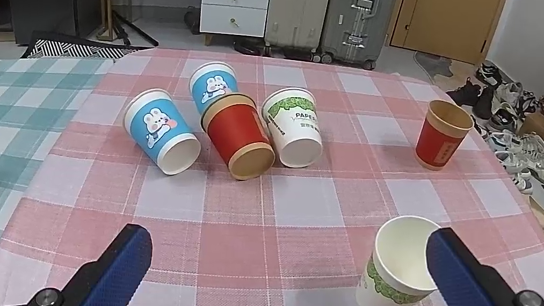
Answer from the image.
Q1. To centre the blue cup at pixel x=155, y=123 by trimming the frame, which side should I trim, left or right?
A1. right

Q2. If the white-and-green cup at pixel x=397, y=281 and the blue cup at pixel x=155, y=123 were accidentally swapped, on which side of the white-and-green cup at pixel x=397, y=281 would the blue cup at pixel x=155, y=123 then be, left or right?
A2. right

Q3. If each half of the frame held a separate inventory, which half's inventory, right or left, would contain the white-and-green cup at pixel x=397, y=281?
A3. right

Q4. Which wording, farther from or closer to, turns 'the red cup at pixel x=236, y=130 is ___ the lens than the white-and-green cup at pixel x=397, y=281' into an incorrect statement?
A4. closer to

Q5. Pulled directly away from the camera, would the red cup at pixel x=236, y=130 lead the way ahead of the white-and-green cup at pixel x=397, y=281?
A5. yes

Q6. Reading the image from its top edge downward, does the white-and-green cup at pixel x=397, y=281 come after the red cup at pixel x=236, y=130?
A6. yes

